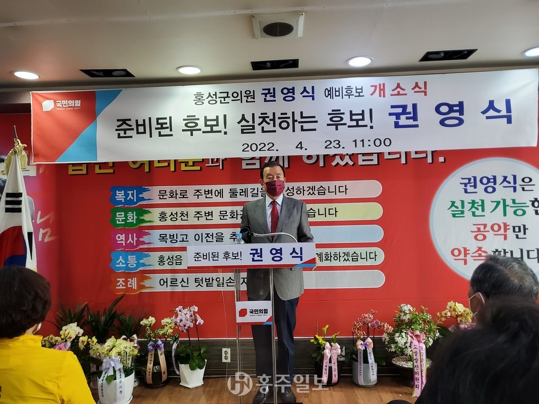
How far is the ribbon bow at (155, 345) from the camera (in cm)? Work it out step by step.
Opposite edges: (147, 346), (164, 346)
Real size ~ 13.2 cm
Apparent size = 164 - 147 = 17 px
Focal length ~ 400 px
Depth = focal length * real size / apparent size = 400 * 13.2 / 17 = 310.6 cm
